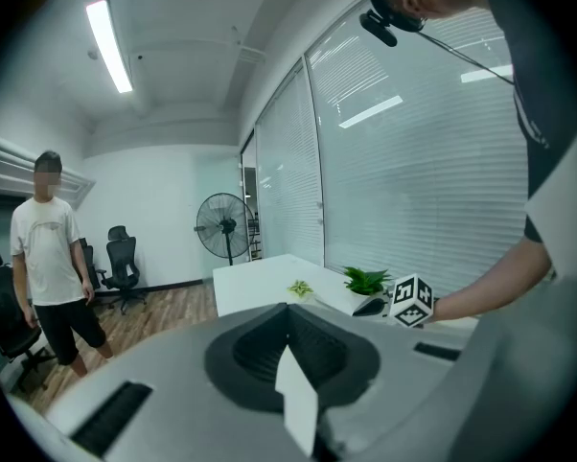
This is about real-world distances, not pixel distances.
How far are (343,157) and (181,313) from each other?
2.34m

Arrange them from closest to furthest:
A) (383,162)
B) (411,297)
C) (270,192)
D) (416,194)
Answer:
(411,297) < (416,194) < (383,162) < (270,192)

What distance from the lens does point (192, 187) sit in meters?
2.07

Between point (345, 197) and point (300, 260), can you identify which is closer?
point (345, 197)

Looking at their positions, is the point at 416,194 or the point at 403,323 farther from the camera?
the point at 416,194

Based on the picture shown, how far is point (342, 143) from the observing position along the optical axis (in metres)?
0.63

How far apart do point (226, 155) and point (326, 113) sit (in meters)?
2.21

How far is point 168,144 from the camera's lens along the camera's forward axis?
1785 millimetres

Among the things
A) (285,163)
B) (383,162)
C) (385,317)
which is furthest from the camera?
(285,163)

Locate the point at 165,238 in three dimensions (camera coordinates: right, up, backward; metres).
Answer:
(-1.973, -0.112, -1.911)

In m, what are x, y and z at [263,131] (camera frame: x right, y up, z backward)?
(-0.294, 1.144, -1.463)

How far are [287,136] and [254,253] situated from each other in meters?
2.19

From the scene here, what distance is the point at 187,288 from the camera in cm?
208.8

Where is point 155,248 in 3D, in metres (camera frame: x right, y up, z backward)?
(-2.129, -0.281, -1.835)

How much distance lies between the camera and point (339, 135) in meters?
0.64

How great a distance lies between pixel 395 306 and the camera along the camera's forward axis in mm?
225

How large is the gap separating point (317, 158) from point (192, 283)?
2636 mm

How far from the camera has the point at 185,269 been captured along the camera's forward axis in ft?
6.87

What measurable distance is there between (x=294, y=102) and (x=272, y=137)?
16.62 inches

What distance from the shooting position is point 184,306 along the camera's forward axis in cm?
163.0

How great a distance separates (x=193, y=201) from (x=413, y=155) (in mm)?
2647

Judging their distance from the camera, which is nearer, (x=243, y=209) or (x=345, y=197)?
(x=345, y=197)

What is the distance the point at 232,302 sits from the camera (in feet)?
1.77
